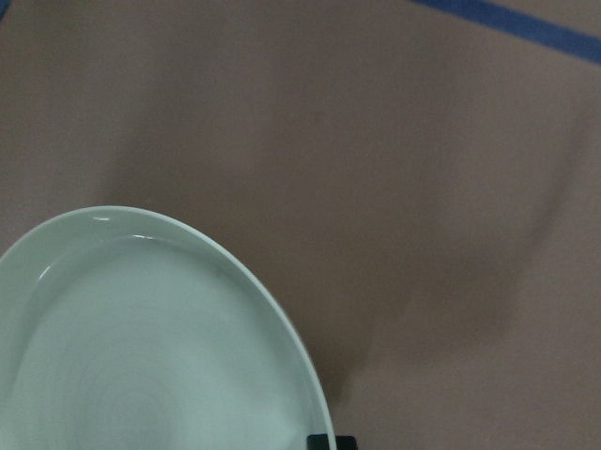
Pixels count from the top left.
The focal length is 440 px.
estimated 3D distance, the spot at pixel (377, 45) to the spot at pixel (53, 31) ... 16.8 cm
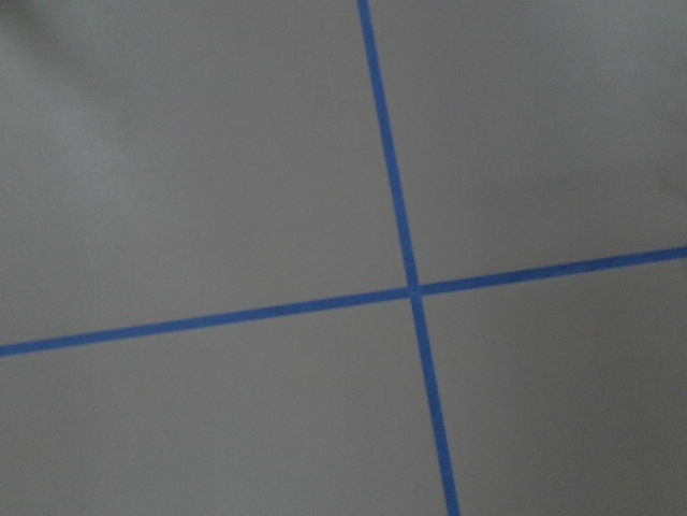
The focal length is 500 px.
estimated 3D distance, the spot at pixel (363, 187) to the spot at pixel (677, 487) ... 35.3 cm
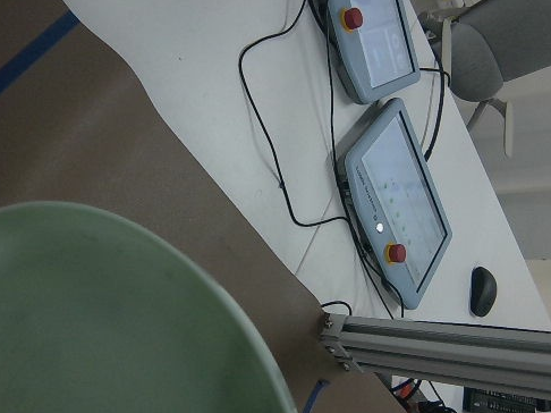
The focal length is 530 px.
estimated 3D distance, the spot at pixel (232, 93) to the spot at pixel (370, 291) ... 38.7 cm
